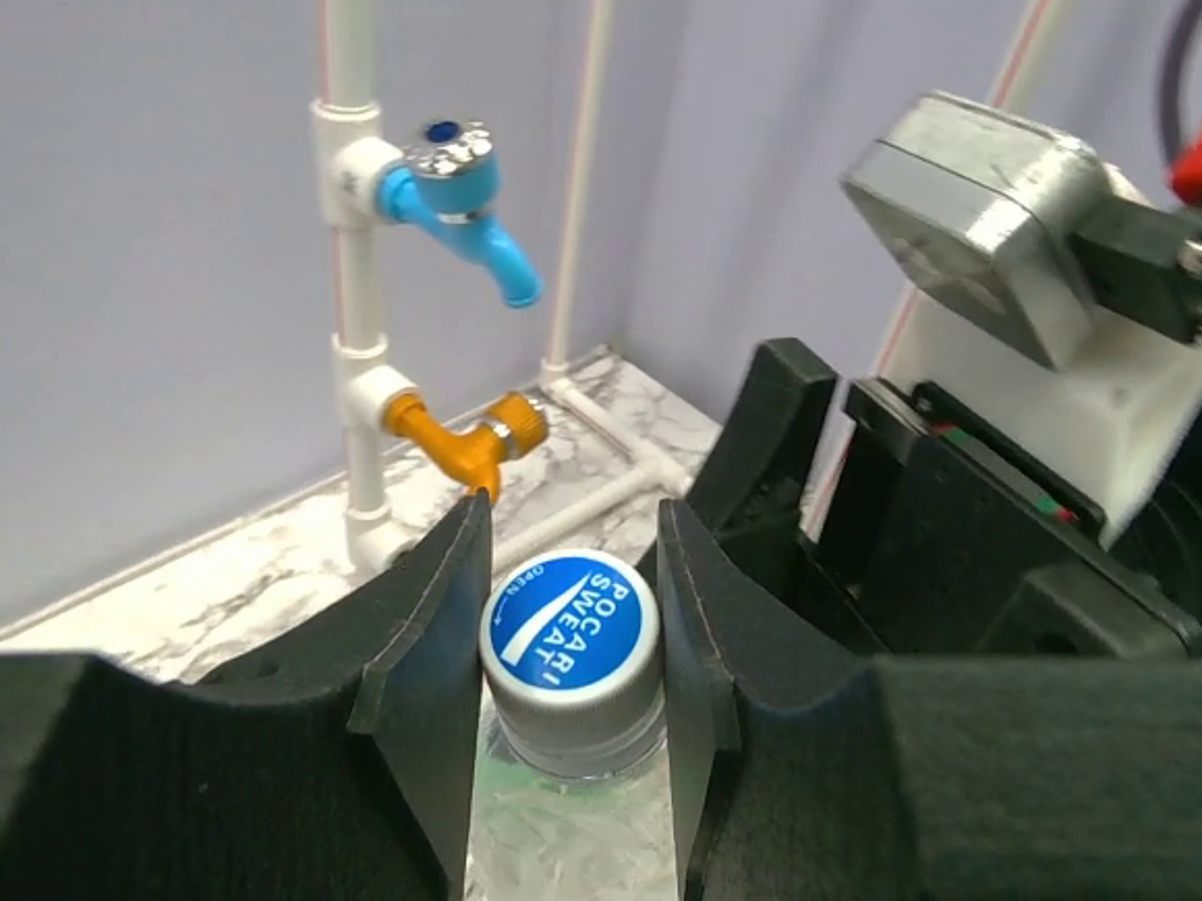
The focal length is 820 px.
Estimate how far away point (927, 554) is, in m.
0.166
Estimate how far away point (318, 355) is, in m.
0.767
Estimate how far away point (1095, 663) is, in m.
0.034
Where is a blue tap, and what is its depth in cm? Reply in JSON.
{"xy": [444, 187], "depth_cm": 34.7}
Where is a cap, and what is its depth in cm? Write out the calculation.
Position in the image: (568, 641)
Endpoints: (563, 552), (579, 775)
Span in pixels = √((579 - 563)² + (775 - 552)²) = 224 px
Real span ≈ 3.8 cm
Depth = focal length × real span / span in pixels = 820 × 3.8 / 224 = 13.9 cm
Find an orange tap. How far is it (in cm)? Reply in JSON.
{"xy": [512, 425], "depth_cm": 49.7}
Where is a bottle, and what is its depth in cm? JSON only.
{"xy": [599, 771], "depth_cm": 14.5}
